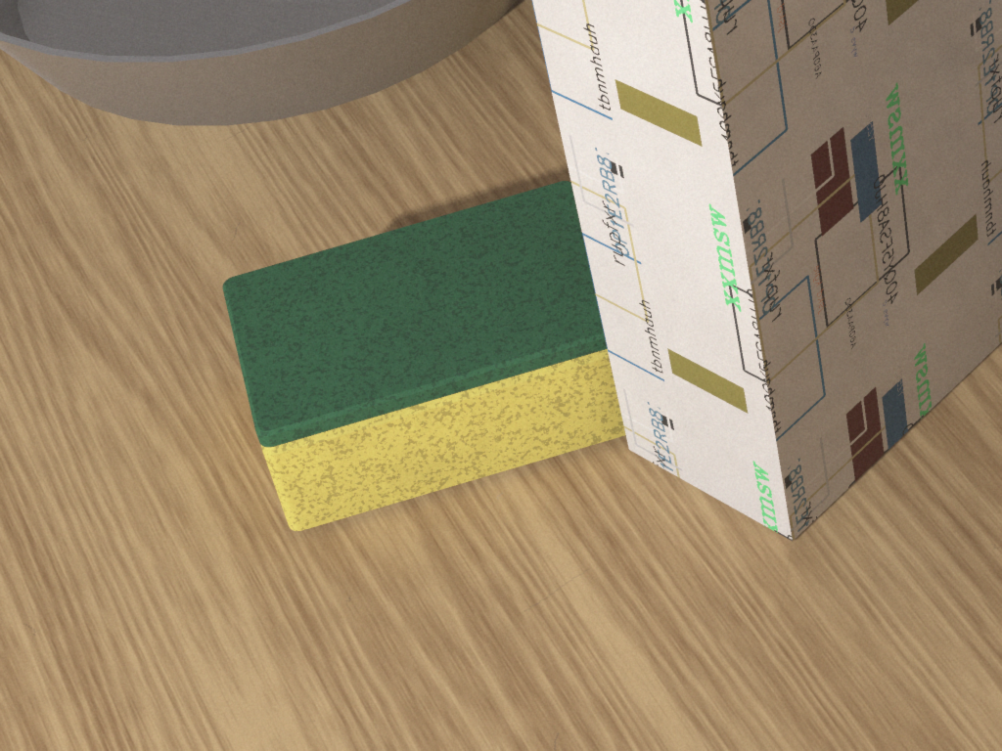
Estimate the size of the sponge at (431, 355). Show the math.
True span ≈ 9.5 cm
Edges: (251, 408), (598, 307)
Apparent span = √((598 − 251)² + (408 − 307)²) = 361 px
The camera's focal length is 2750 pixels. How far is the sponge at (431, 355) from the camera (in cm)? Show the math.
Distance from the camera = focal length × true span ÷ apparent span = 2750 × 9.5 ÷ 361 = 72.4 cm
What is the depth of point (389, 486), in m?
0.733
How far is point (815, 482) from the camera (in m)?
0.700
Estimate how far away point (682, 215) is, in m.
0.645
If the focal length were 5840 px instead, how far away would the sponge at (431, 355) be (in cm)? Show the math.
Distance from the camera = focal length × true span ÷ apparent span = 5840 × 9.5 ÷ 361 = 153.7 cm
